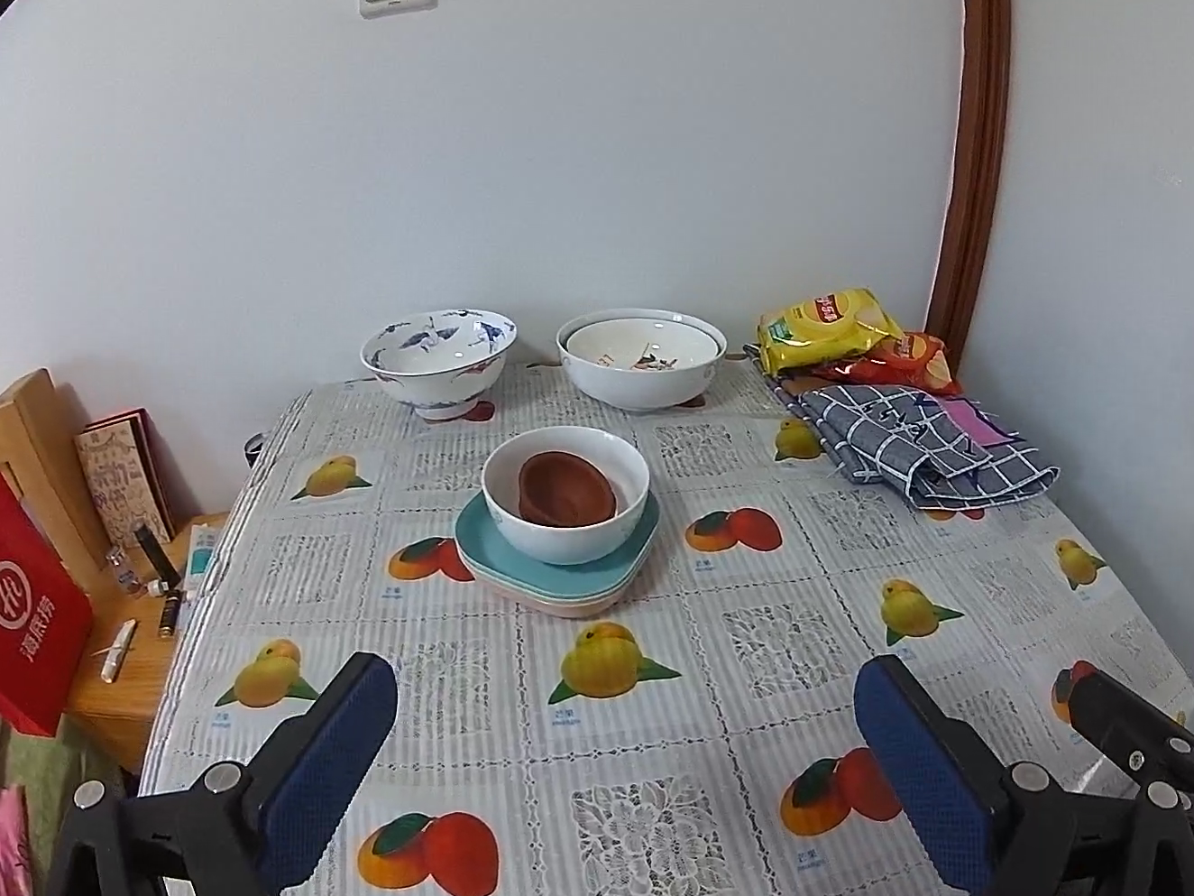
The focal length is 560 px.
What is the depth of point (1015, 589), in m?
0.411
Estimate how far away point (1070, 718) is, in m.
0.305
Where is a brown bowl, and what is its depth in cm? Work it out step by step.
Location: (564, 490)
Endpoints: (518, 489), (612, 489)
Span in the image = 612 - 518 = 94 px
Physical span ≈ 7.1 cm
Depth = focal length · physical span / span in the image = 560 · 7.1 / 94 = 42.3 cm
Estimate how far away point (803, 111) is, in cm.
57.6
